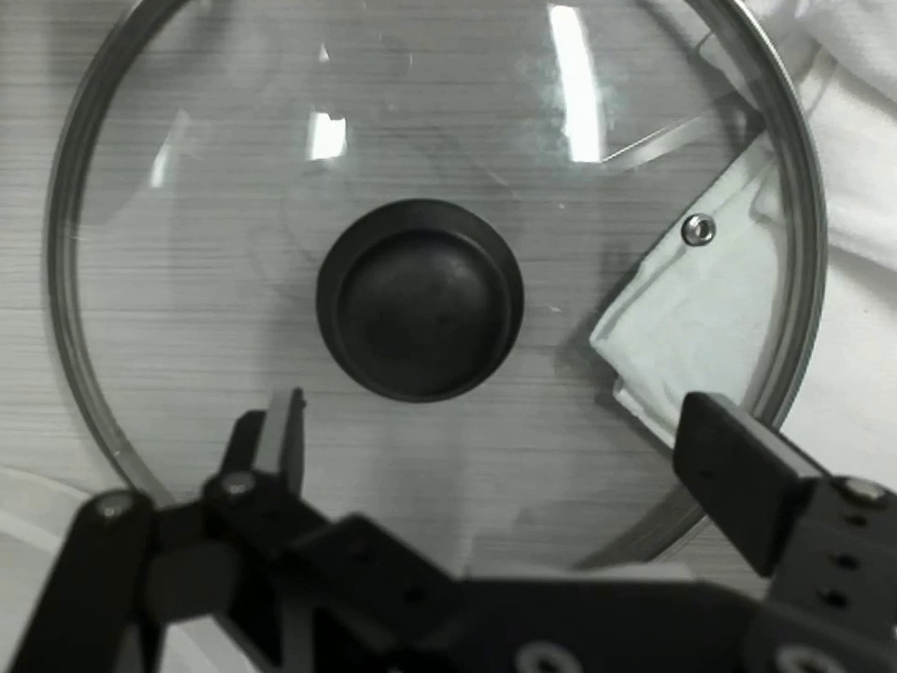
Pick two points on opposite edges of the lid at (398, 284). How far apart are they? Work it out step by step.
True size ≈ 25.2 cm
Edges: (49, 284), (820, 284)
Size in the image = 820 − 49 = 771 px
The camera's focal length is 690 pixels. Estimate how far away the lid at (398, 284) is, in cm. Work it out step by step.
Distance = focal length × true size ÷ size in the image = 690 × 25.2 ÷ 771 = 22.6 cm
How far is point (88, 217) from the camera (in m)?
0.23
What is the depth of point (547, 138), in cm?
22.2
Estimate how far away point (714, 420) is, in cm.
14.6
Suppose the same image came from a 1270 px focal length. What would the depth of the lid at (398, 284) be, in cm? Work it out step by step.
Distance = focal length × true size ÷ size in the image = 1270 × 25.2 ÷ 771 = 41.5 cm
